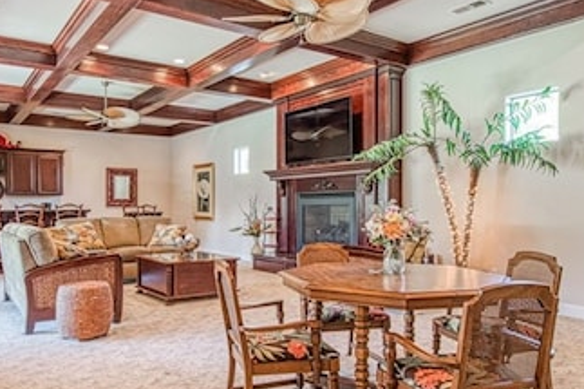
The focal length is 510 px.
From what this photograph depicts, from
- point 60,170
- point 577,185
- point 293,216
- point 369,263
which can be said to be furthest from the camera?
point 60,170

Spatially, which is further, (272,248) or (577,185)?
(272,248)

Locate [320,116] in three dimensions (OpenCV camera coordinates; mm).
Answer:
(405, -1153, 7894)

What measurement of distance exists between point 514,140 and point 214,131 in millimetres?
6886

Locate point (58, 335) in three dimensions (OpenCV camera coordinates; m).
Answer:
(-2.12, 1.28, 4.34)

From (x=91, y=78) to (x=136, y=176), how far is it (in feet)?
13.7

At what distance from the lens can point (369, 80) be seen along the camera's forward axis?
721cm

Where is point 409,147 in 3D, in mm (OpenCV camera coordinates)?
(1456, -567, 6618)

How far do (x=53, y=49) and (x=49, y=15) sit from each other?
3.72 ft

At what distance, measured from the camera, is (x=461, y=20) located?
595cm

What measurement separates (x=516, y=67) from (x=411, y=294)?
4.45m

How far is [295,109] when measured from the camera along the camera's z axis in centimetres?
846

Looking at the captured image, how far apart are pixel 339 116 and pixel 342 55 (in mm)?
1168

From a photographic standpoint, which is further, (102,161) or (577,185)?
(102,161)

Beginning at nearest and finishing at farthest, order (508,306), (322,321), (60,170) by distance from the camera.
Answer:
1. (508,306)
2. (322,321)
3. (60,170)

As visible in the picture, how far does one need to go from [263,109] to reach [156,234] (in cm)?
339

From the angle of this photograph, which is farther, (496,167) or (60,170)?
(60,170)

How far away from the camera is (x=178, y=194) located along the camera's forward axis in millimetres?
12054

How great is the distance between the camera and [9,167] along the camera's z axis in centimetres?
968

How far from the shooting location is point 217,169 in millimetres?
10919

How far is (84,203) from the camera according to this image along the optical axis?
10.8 meters

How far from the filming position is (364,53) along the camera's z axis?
6.45 metres

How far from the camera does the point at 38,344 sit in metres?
4.06
